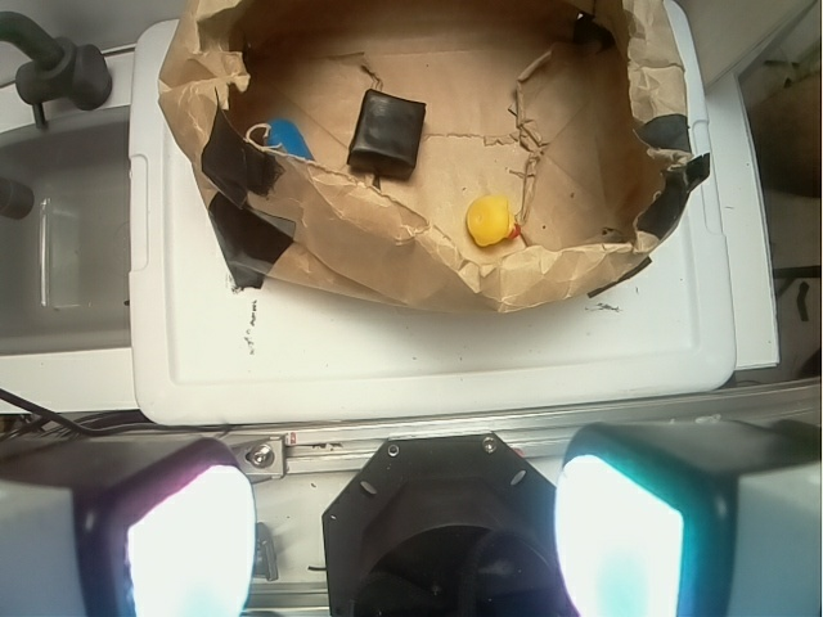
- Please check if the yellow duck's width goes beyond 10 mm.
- Yep.
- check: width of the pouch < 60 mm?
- Yep.
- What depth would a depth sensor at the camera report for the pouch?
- 280 mm.
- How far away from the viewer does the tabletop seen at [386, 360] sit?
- 301 mm.
